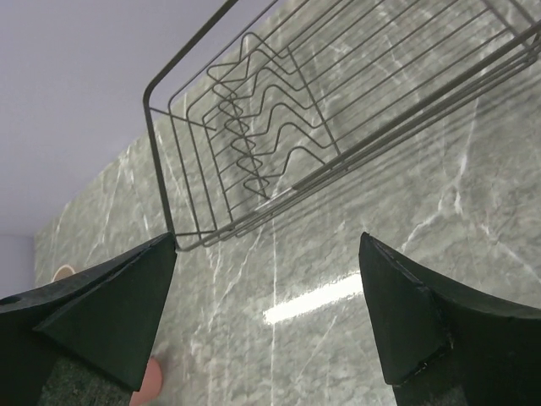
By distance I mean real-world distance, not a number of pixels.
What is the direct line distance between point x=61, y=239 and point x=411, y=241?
In the real scene, point x=61, y=239 and point x=411, y=241 are separated by 78.4 centimeters, point to point.
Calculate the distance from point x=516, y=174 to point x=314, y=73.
The distance separating point x=516, y=174 and point x=314, y=73 is roughly 26.4 centimeters.
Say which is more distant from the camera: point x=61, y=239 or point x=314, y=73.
Between point x=61, y=239 and point x=314, y=73, the object deeper in the scene is point x=61, y=239.
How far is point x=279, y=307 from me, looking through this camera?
In this image, the depth of point x=279, y=307 is roughly 41.2 centimeters.
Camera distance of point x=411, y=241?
Point x=411, y=241 appears at a camera distance of 33.7 centimeters.
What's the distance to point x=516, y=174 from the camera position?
In camera coordinates, point x=516, y=174 has a depth of 29.6 centimeters.
